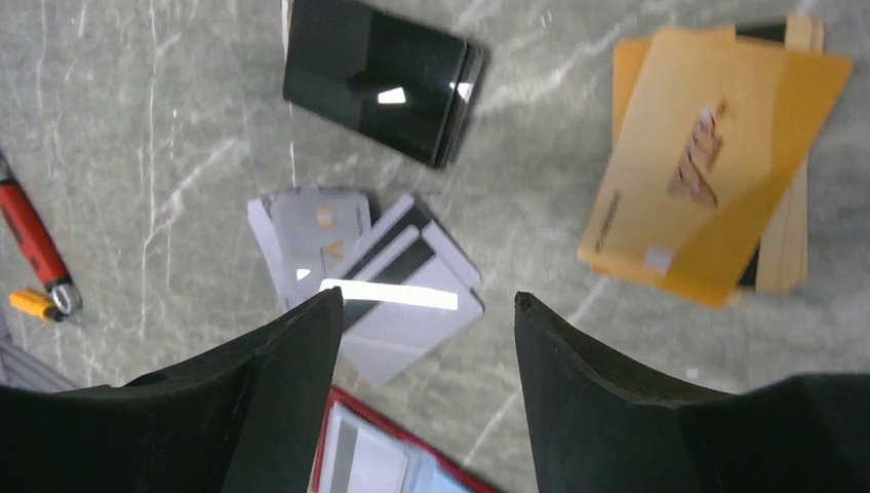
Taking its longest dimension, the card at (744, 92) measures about 8 centimetres.
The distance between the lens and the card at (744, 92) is 14 centimetres.
